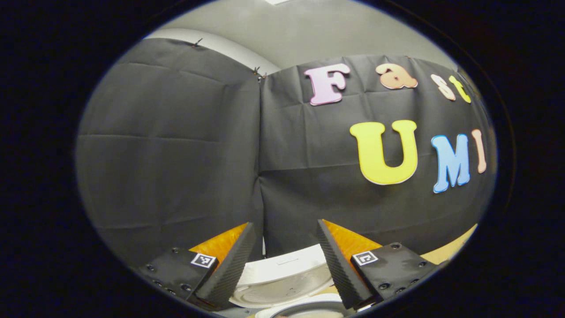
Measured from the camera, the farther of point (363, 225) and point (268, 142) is point (268, 142).
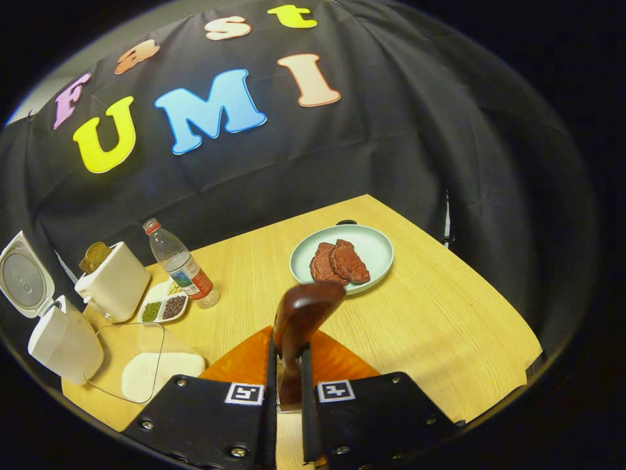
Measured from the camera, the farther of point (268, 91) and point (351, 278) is point (268, 91).
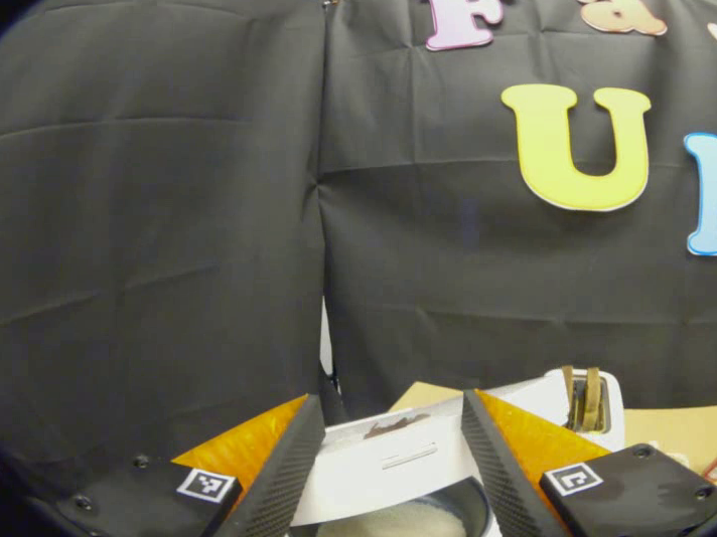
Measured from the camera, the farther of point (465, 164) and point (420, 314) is point (420, 314).
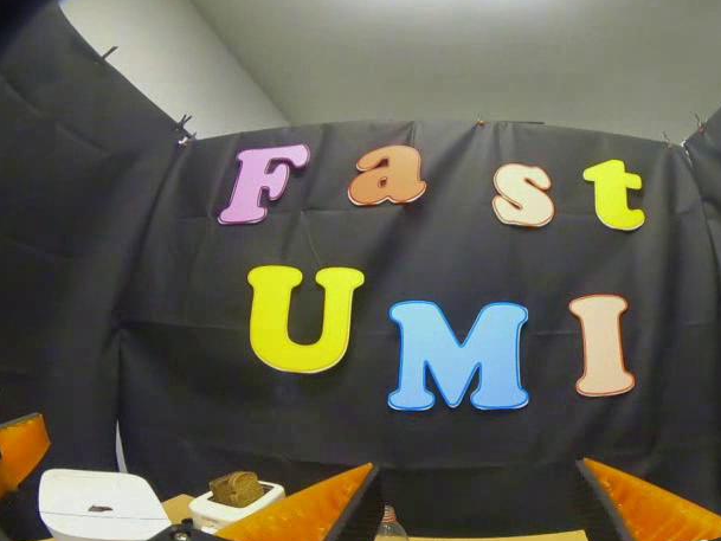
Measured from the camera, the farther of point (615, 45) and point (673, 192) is point (615, 45).
